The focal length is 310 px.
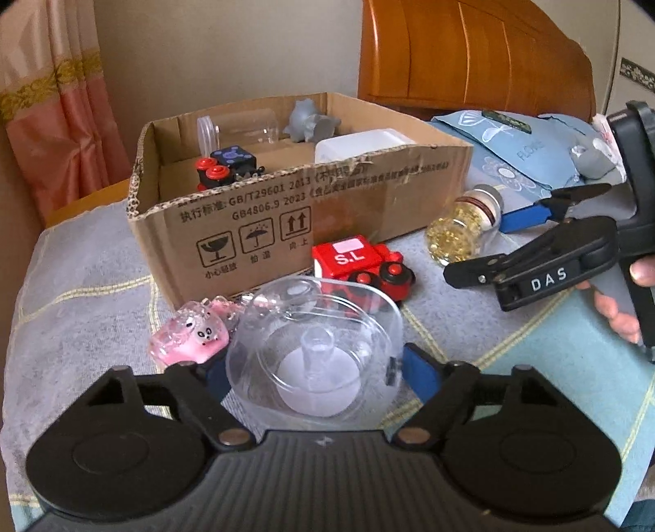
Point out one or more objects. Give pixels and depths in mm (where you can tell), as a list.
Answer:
- pink charm [190, 337]: 141 mm
- wooden headboard [470, 61]: 738 mm
- pink curtain [60, 122]
- cardboard box [368, 212]: 199 mm
- clear plastic container [316, 347]
- red toy train [356, 262]: 178 mm

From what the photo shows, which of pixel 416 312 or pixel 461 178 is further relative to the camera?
pixel 461 178

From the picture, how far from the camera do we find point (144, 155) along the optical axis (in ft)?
0.670

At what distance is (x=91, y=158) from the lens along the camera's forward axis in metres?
0.426

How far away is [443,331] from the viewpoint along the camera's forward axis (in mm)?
178

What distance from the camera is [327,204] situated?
0.177 m

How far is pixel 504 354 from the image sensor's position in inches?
6.44

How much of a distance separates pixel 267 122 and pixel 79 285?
11.52 inches

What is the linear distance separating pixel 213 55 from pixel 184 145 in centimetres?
56.5

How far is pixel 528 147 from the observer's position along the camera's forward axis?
61.1cm

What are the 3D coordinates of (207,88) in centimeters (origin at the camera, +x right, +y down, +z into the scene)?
(-32.6, -52.4, 69.5)

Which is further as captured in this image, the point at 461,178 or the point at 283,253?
the point at 461,178

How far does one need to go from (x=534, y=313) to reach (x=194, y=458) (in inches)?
8.98

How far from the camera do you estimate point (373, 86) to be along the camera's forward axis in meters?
0.708

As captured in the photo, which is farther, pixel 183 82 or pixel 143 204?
pixel 183 82

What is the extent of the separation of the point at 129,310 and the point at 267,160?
0.724 ft

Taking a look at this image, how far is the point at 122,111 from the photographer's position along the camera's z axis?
2.028 feet

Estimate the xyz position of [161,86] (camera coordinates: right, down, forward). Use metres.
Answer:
(-0.444, -0.518, 0.629)
